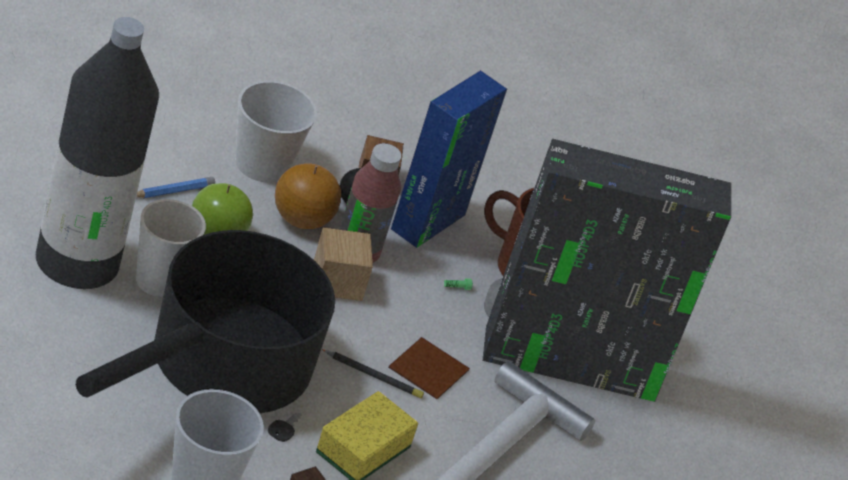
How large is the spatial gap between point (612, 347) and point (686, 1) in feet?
2.412

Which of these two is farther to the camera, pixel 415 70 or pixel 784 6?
pixel 784 6

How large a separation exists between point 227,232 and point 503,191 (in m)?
0.343

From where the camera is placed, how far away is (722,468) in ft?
9.993

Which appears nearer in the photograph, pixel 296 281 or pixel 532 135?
pixel 296 281

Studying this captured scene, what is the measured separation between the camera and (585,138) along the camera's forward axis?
3.398 metres

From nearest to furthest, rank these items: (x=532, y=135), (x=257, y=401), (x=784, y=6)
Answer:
(x=257, y=401) < (x=532, y=135) < (x=784, y=6)

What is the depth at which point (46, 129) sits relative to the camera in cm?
318.5

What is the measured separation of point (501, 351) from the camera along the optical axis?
306.7 centimetres

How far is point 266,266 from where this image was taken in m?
3.022

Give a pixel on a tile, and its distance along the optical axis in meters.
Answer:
(429, 368), 3.047 meters

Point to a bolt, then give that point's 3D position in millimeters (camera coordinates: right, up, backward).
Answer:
(459, 283), at (38, -46, -3146)

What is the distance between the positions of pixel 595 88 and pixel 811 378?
48.8 centimetres

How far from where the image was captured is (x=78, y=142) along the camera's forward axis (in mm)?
2896

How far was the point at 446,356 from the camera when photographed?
3066 mm

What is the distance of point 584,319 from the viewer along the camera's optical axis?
9.935 feet

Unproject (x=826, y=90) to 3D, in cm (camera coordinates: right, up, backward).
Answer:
(48.9, 18.1, -358.1)

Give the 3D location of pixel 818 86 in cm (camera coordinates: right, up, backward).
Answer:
(47.9, 18.6, -358.3)

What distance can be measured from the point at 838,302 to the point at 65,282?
34.41 inches
